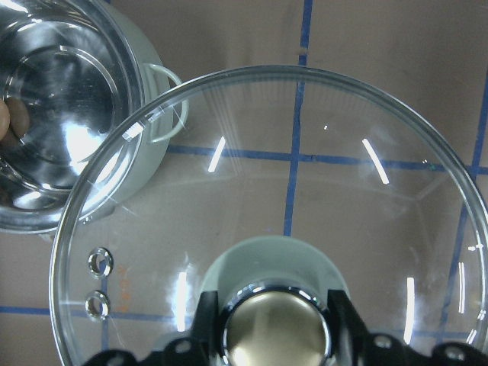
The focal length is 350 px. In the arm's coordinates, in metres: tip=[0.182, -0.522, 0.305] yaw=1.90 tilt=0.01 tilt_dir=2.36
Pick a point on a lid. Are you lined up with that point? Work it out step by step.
Lid: pixel (309, 155)
Going straight down, the gripper lands at: (271, 310)
Offset right in the picture ≈ 0.072 m
Offset up in the picture ≈ 0.059 m
Picture right, in the arm's axes = (cos(yaw), sin(yaw)) = (cos(1.90), sin(1.90)) = (-0.323, 0.946)
Picture up, in the arm's axes = (-sin(yaw), cos(yaw)) = (-0.946, -0.323)
Move = offset right · picture right + offset up · picture up = 0.072 · (-0.323, 0.946) + 0.059 · (-0.946, -0.323) = (-0.079, 0.049) m
New position = tip + move = (0.182, -0.522) + (-0.079, 0.049) = (0.103, -0.473) m
Distance to move = √((-0.079)² + 0.049²) = 0.093 m
Lined up (within 0.02 m)? 0.093 ≥ 0.02, so no
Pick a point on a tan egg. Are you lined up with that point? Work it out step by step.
Tan egg: pixel (19, 113)
Going straight down, the gripper lands at: (271, 310)
Offset right in the picture ≈ -0.265 m
Offset up in the picture ≈ 0.115 m
Picture right, in the arm's axes = (cos(yaw), sin(yaw)) = (cos(1.90), sin(1.90)) = (-0.323, 0.946)
Picture up, in the arm's axes = (-sin(yaw), cos(yaw)) = (-0.946, -0.323)
Move = offset right · picture right + offset up · picture up = -0.265 · (-0.323, 0.946) + 0.115 · (-0.946, -0.323) = (-0.023, -0.288) m
New position = tip + move = (0.182, -0.522) + (-0.023, -0.288) = (0.159, -0.810) m
Distance to move = √((-0.023)² + (-0.288)²) = 0.289 m
Lined up (within 0.02 m)? 0.289 ≥ 0.02, so no
